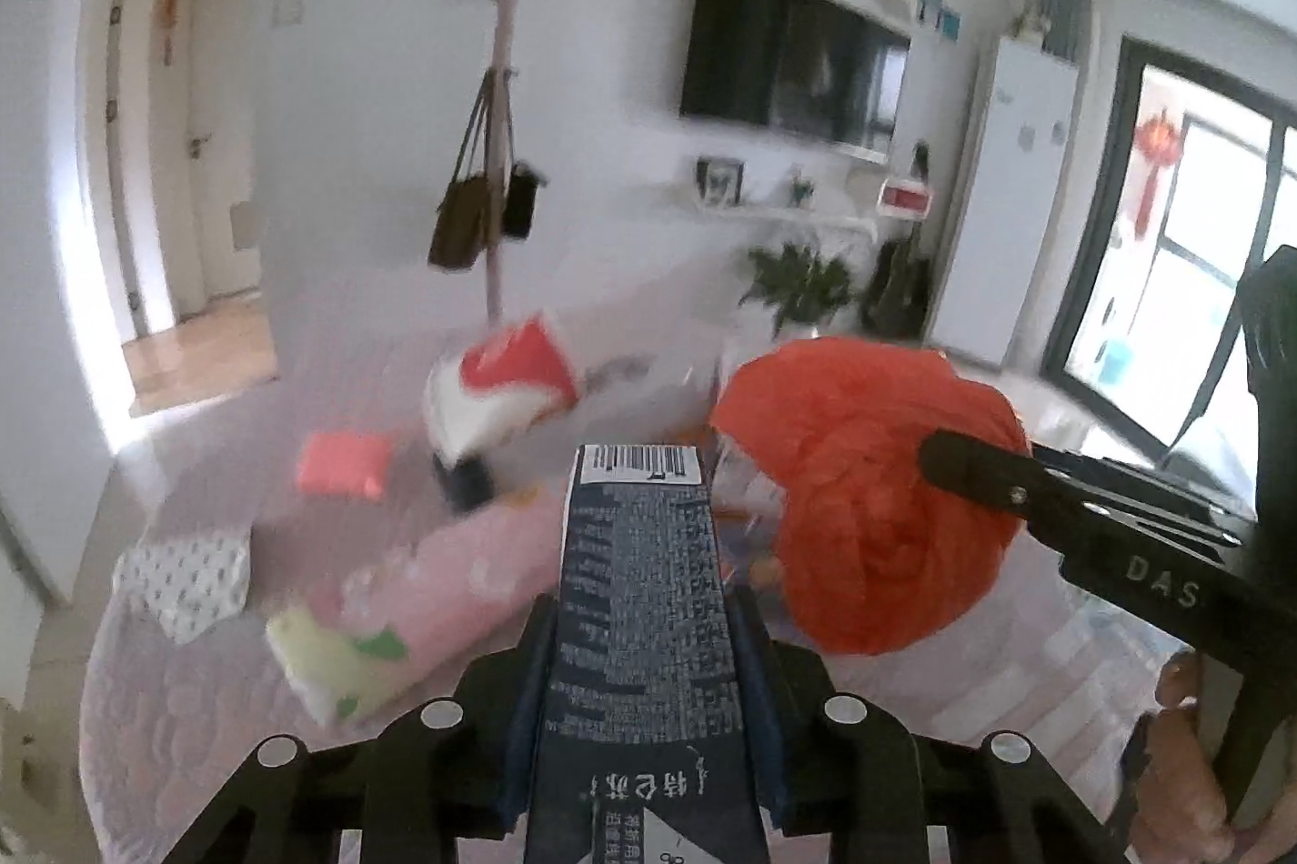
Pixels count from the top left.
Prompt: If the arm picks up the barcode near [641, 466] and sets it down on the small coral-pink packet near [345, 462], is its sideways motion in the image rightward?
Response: no

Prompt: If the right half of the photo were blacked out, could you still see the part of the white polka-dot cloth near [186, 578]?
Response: yes

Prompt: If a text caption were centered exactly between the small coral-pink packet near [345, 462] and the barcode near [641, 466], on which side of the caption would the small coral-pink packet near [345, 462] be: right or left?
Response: left

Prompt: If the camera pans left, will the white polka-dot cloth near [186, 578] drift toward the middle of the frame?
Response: yes

